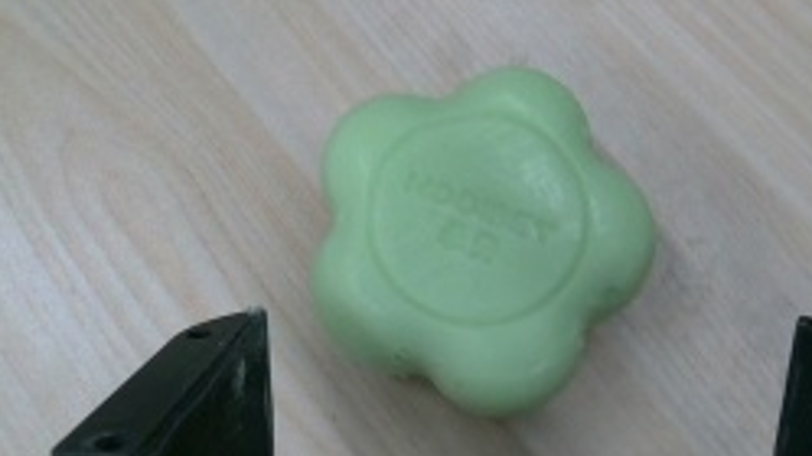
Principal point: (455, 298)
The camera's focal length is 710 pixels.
Input: Could you estimate the x, y, z coordinates of the green flower-shaped soap bar relative to the camera? I'd like them in millimetres, and the axes are x right, y down, z forward.
Output: 6, -9, 123
